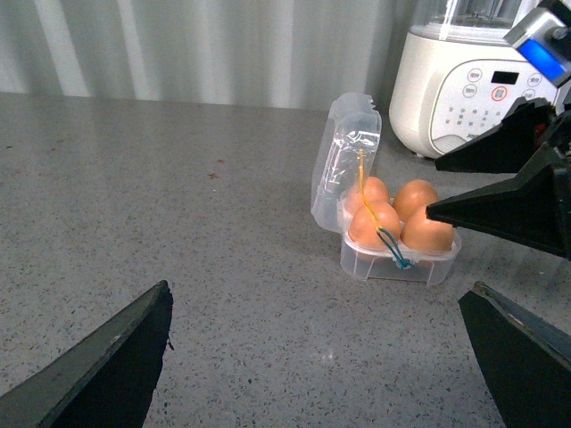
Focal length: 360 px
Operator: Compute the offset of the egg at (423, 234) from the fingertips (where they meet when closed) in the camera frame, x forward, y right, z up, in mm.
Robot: 189, 104, 9
